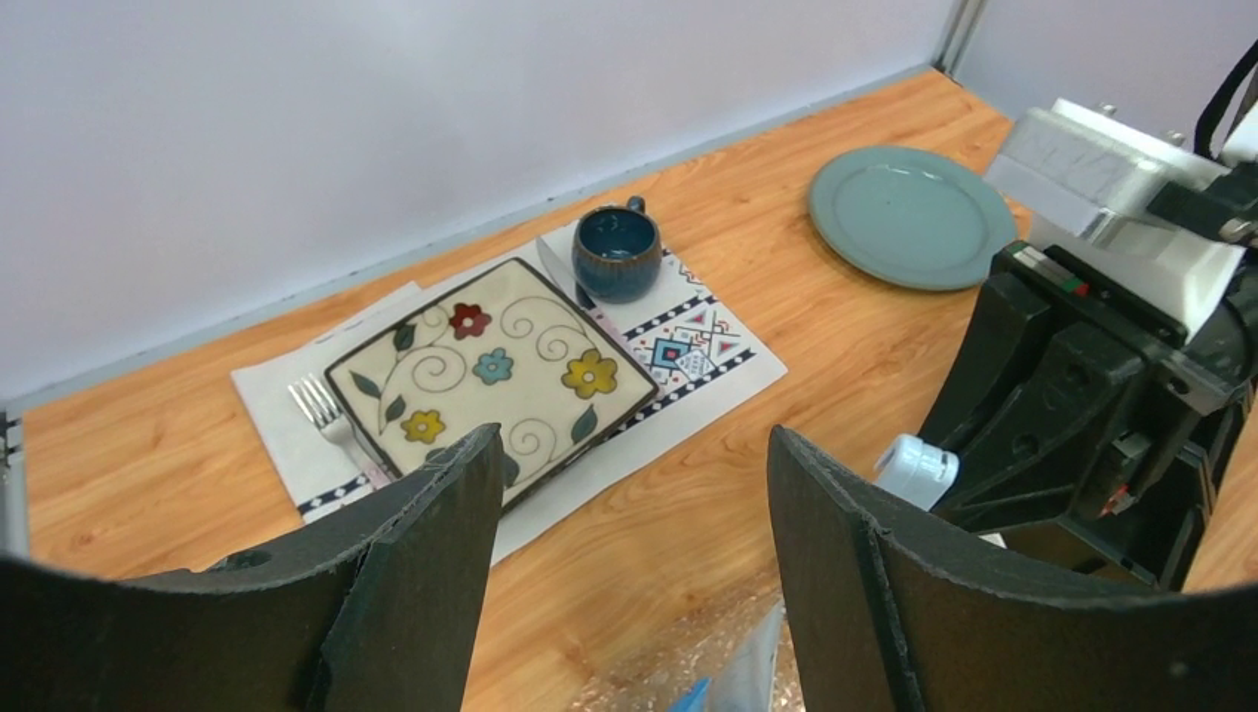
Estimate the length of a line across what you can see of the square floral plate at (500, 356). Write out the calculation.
Real size ≈ 21.4 cm
Edges: (382, 459), (591, 319)
Apparent size = √((591 − 382)² + (459 − 319)²) = 252 px
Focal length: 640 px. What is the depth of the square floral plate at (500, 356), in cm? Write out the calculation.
Distance = focal length × real size / apparent size = 640 × 21.4 / 252 = 54.3 cm
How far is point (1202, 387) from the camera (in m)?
0.184
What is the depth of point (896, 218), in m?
0.700
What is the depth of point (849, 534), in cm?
9.1
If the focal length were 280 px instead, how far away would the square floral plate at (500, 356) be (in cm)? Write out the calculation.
Distance = focal length × real size / apparent size = 280 × 21.4 / 252 = 23.8 cm
